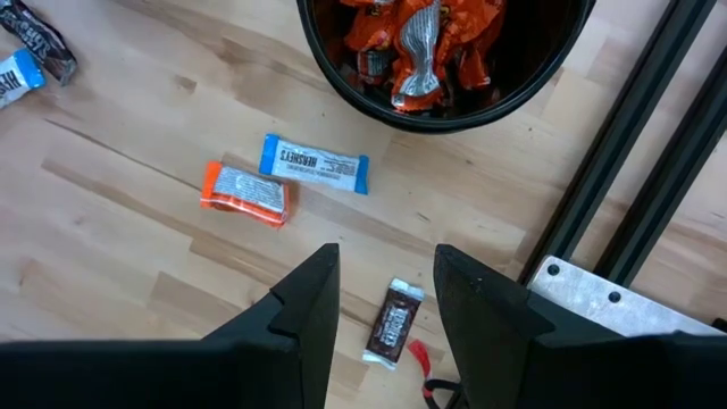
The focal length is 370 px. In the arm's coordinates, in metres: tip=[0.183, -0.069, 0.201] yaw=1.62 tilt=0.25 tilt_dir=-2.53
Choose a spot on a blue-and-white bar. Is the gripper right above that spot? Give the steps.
Blue-and-white bar: at (314, 165)
Going straight down, the gripper lands at: (407, 186)
Offset right in the picture: about -0.076 m
Offset up in the picture: about 0.018 m
Picture right, in the arm's axes = (cos(yaw), sin(yaw)) = (cos(1.62), sin(1.62)) = (-0.049, 0.999)
Picture up, in the arm's axes = (-sin(yaw), cos(yaw)) = (-0.999, -0.049)
Move = offset right * picture right + offset up * picture up = -0.076 * (-0.049, 0.999) + 0.018 * (-0.999, -0.049) = (-0.014, -0.077) m
Goal = tip + move = (0.183, -0.069) + (-0.014, -0.077) = (0.169, -0.146) m
Length of the move = sqrt((-0.014)^2 + (-0.077)^2) = 0.078 m
Lined up (within 0.02 m)? 0.078 >= 0.02, so no
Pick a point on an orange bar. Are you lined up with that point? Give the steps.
Orange bar: at (244, 194)
Going straight down, the gripper lands at: (407, 186)
Offset right in the picture: about -0.136 m
Offset up in the picture: about -0.007 m
Picture right, in the arm's axes = (cos(yaw), sin(yaw)) = (cos(1.62), sin(1.62)) = (-0.049, 0.999)
Picture up, in the arm's axes = (-sin(yaw), cos(yaw)) = (-0.999, -0.049)
Move = offset right * picture right + offset up * picture up = -0.136 * (-0.049, 0.999) + (-0.007) * (-0.999, -0.049) = (0.014, -0.136) m
Goal = tip + move = (0.183, -0.069) + (0.014, -0.136) = (0.197, -0.205) m
Length of the move = sqrt(0.014^2 + (-0.136)^2) = 0.137 m
Lined up (within 0.02 m)? 0.137 >= 0.02, so no
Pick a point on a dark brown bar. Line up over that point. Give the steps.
Dark brown bar: at (392, 324)
Going straight down, the gripper lands at: (407, 186)
Offset right in the picture: about -0.009 m
Offset up in the picture: about -0.122 m
Picture right, in the arm's axes = (cos(yaw), sin(yaw)) = (cos(1.62), sin(1.62)) = (-0.049, 0.999)
Picture up, in the arm's axes = (-sin(yaw), cos(yaw)) = (-0.999, -0.049)
Move = offset right * picture right + offset up * picture up = -0.009 * (-0.049, 0.999) + (-0.122) * (-0.999, -0.049) = (0.122, -0.003) m
Goal = tip + move = (0.183, -0.069) + (0.122, -0.003) = (0.305, -0.072) m
Length of the move = sqrt(0.122^2 + (-0.003)^2) = 0.122 m
Already lined up (within 0.02 m)? 0.122 >= 0.02, so no
